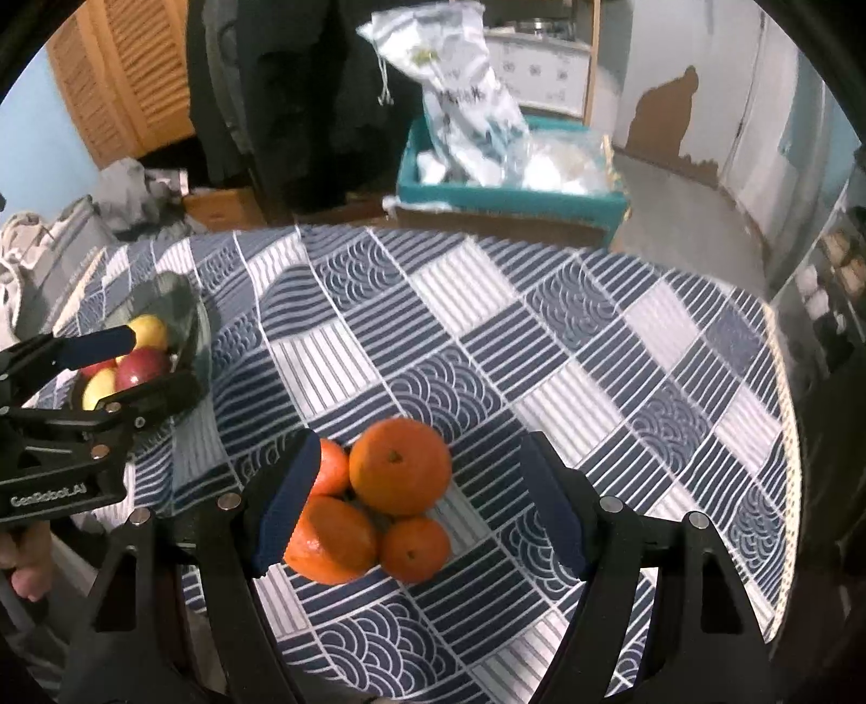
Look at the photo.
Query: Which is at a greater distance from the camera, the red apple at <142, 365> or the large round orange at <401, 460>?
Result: That's the red apple.
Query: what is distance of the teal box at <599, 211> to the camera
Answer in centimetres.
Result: 41.1cm from the camera.
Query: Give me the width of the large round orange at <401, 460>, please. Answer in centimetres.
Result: Maybe 6.4cm.
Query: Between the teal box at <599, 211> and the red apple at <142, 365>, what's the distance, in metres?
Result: ~0.596m
